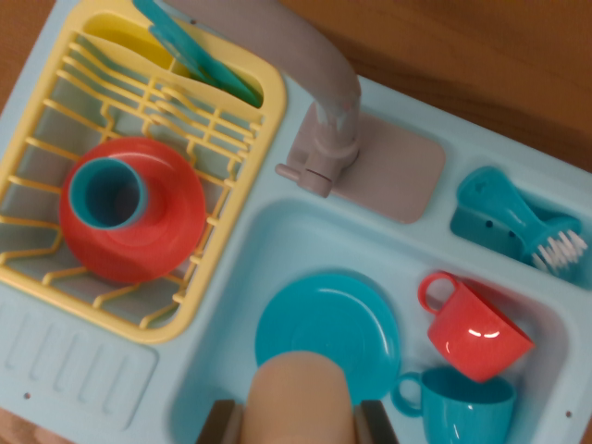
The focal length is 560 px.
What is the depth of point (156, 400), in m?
0.339
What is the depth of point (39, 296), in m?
0.334
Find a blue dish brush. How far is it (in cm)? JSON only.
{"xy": [553, 247], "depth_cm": 34.0}
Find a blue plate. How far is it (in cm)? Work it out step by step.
Location: (327, 314)
Edge pixels: (268, 305), (400, 360)
Size in the image = sqrt((400 - 268)**2 + (360 - 305)**2) = 143 px
True size ~ 9.7 cm
Depth = focal length * true size / size in the image = 560 * 9.7 / 143 = 38.0 cm
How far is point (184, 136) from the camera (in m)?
0.374
